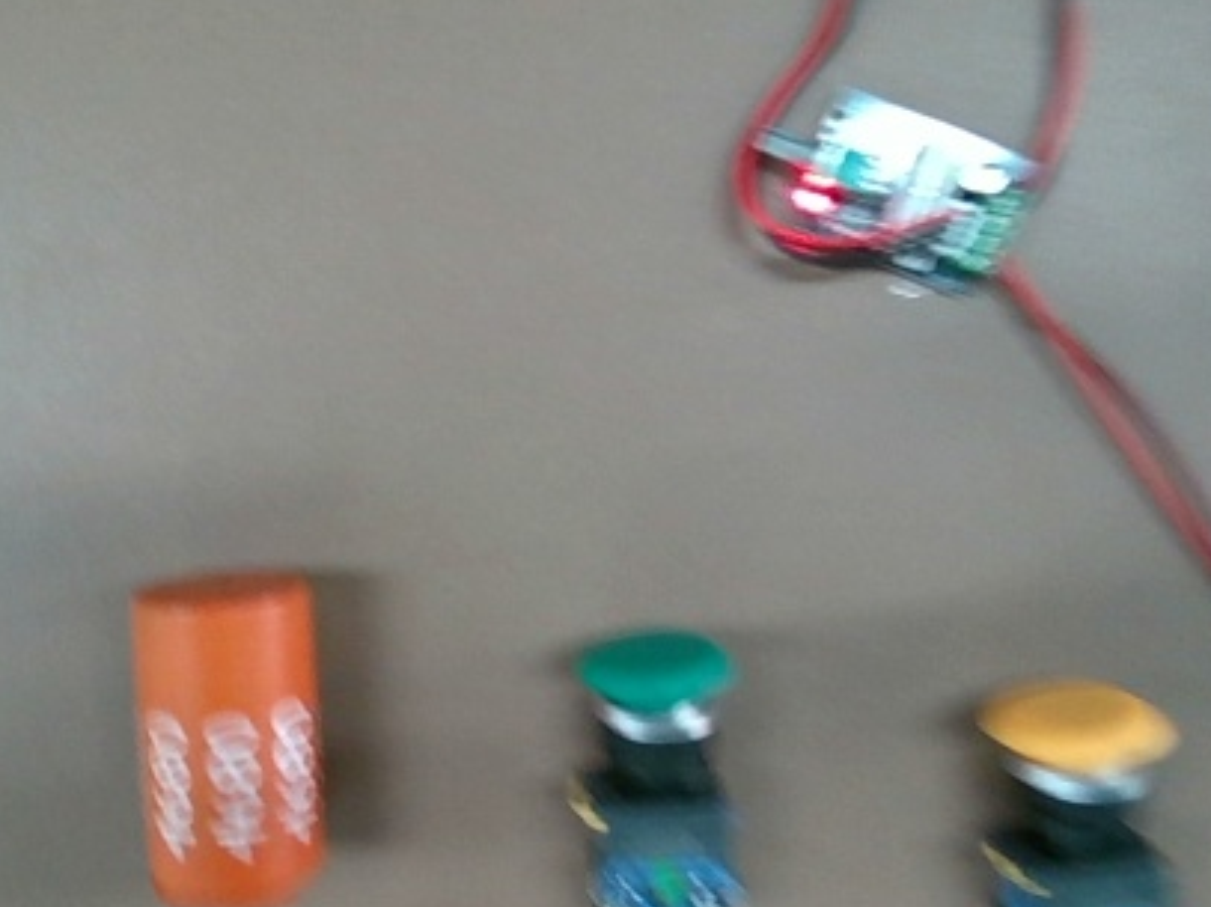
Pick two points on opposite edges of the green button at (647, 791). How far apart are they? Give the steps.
Actual size ≈ 4.0 cm
Opposite edges: (572, 793), (724, 789)
Apparent size = √((724 - 572)² + (793 - 789)²) = 152 px
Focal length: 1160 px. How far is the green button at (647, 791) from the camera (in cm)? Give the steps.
Depth = focal length · actual size / apparent size = 1160 · 4.0 / 152 = 30.5 cm
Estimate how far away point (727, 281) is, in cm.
29.3
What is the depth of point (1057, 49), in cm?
27.8
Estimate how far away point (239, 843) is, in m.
0.287
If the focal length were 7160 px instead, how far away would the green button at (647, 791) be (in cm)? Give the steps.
Depth = focal length · actual size / apparent size = 7160 · 4.0 / 152 = 188.4 cm
